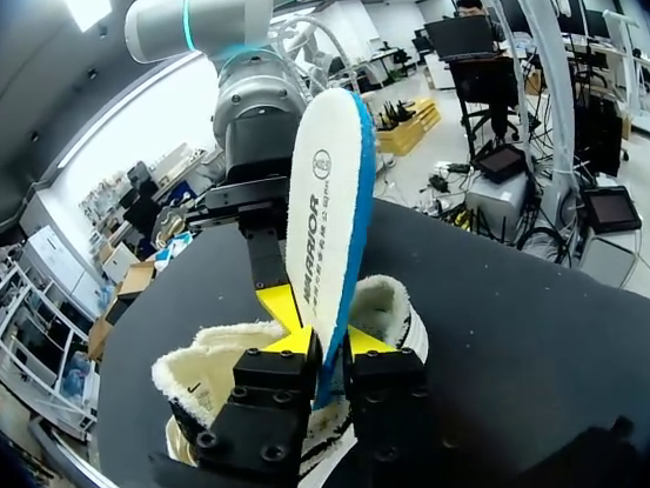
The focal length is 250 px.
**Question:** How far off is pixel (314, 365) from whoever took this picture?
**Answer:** About 9.6 centimetres from the camera.

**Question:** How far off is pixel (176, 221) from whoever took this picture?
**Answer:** About 123.3 centimetres from the camera.

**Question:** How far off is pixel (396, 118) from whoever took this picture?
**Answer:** About 197.4 centimetres from the camera.

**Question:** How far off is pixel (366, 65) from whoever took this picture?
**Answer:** About 446.2 centimetres from the camera.

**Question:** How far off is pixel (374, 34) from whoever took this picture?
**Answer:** About 433.8 centimetres from the camera.

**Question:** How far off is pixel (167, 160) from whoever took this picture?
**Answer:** About 358.4 centimetres from the camera.

